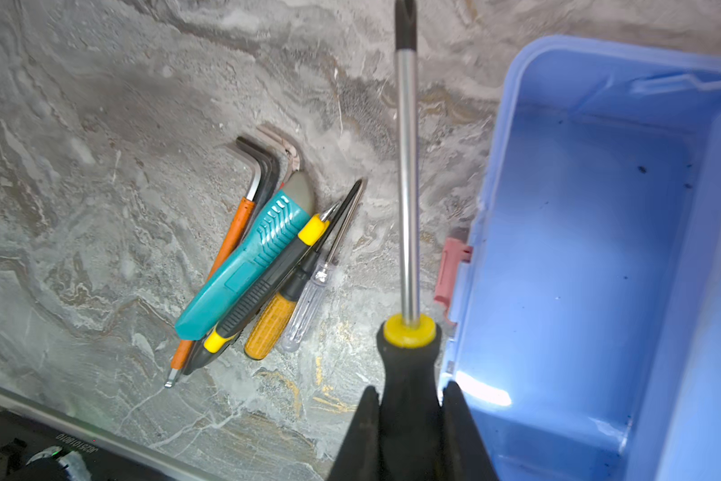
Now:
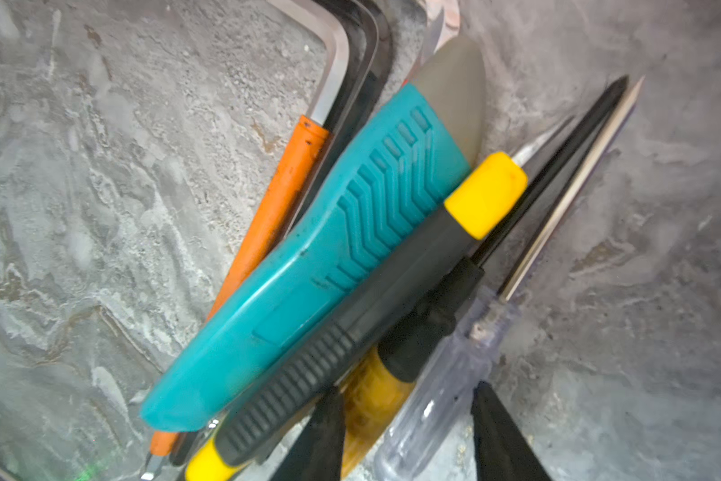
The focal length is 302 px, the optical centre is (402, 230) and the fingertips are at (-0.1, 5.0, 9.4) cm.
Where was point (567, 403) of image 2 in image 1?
[358, 303]
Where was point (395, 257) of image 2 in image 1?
[283, 252]
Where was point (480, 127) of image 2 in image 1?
[310, 198]
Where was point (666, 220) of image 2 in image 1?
[380, 226]
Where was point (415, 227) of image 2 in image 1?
[290, 240]
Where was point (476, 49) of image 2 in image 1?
[308, 170]
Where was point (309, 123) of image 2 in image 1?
[246, 200]
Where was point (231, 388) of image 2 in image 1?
[216, 314]
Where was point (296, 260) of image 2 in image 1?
[241, 253]
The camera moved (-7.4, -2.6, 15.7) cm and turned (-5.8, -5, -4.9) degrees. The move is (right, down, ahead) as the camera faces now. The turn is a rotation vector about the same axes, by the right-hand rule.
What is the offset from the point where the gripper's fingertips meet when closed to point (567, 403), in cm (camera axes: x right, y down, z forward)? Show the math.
Same point in image 1: (358, 303)
Lens distortion: small
Without the rotation = (358, 303) rotated by (5.8, 5, 4.9) degrees = (381, 268)
Parallax in x = 381 - 567 = -186 px
Pixels from centre = 381 - 402 = -21 px
Depth = (focal length · move right - pixels from centre · move ahead) / parallax = (302 · (-7.4) - (-21) · 15.7) / (-186) = (-2234.8 - (-329.7)) / (-186) = -1905.1 / (-186) = 10.2 cm
Right of the camera ≈ 5.6 cm
Down from the camera ≈ 5.5 cm
From the fingertips = (right, down, depth) - fingertips = (5.6, 5.5, 10.2) - (-0.1, 5.0, 9.4) = (5.7, 0.5, 0.8) cm
Would closing now pinch that exact spot? no
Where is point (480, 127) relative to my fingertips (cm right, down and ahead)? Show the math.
Same point in image 1: (310, 198)
Lens distortion: small
Without the rotation = (310, 198) rotated by (5.8, 5, 4.9) degrees = (341, 161)
Parallax in x = 341 - 480 = -139 px
Pixels from centre = 341 - 402 = -61 px
Depth = (focal length · move right - pixels from centre · move ahead) / parallax = (302 · (-7.4) - (-61) · 15.7) / (-139) = (-2234.8 - (-957.7)) / (-139) = -1277.1 / (-139) = 9.2 cm
Right of the camera ≈ 2.4 cm
Down from the camera ≈ -2.9 cm
From the fingertips = (right, down, depth) - fingertips = (2.4, -2.9, 9.2) - (-0.1, 5.0, 9.4) = (2.5, -7.9, -0.2) cm
Would closing now pinch that exact spot? no
